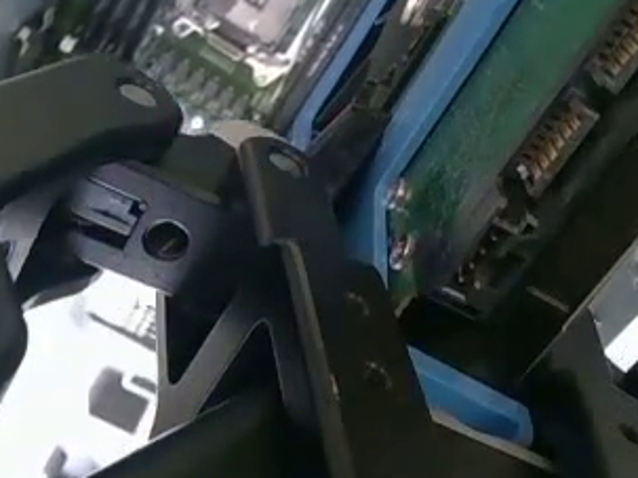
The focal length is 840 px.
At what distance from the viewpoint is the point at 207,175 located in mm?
114

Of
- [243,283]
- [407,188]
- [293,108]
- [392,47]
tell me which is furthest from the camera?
[293,108]

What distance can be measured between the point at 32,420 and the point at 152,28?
377 millimetres

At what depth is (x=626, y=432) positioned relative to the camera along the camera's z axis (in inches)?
3.89

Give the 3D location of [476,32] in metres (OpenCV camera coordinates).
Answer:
(0.024, -0.032, 0.125)

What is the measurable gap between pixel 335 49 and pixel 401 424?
451 millimetres

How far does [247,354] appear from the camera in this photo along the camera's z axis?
0.320 feet

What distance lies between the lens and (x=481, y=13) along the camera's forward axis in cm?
12.7

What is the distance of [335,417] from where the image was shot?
7.6 centimetres

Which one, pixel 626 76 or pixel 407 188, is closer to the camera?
pixel 626 76

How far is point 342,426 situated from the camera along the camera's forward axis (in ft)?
0.247

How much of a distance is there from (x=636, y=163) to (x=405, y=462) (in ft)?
0.169

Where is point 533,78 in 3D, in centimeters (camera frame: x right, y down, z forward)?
(2.9, -2.1, 10.9)

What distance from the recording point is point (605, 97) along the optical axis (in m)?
0.101

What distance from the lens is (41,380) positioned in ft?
2.304

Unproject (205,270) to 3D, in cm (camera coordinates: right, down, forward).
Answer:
(-1.5, 0.4, 11.3)

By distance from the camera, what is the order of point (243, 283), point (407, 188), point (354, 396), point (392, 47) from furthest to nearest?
point (392, 47)
point (407, 188)
point (243, 283)
point (354, 396)

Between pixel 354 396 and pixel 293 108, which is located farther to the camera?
pixel 293 108

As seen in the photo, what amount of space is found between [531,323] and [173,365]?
1.88 inches

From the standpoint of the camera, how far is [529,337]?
0.113 m

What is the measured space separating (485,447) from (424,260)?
0.030m

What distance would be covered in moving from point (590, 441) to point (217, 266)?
5.2cm

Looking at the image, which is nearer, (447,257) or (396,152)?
(447,257)
